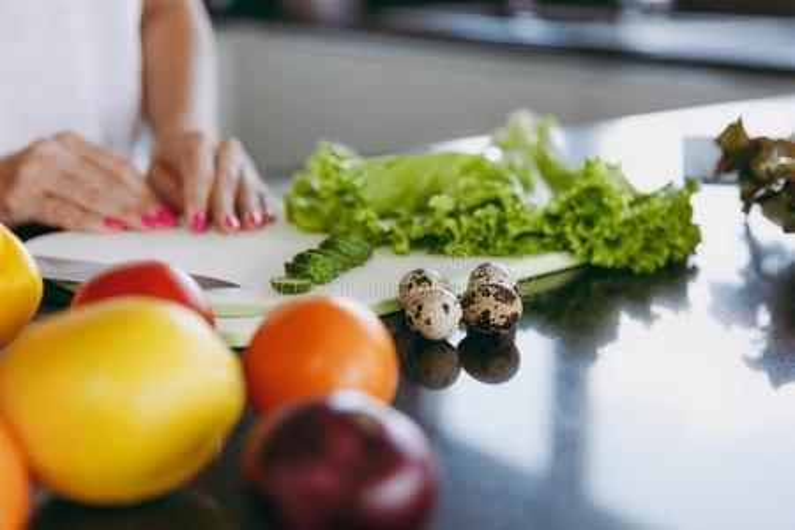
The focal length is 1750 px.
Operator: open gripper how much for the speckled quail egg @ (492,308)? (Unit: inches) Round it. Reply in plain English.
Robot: About 1 inch.
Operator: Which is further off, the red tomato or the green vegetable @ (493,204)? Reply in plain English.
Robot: Looks like the green vegetable.
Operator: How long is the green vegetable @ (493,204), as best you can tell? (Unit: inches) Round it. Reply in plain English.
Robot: About 10 inches, I think.
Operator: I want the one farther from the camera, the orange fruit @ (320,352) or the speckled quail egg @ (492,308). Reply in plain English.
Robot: The speckled quail egg sits farther back.
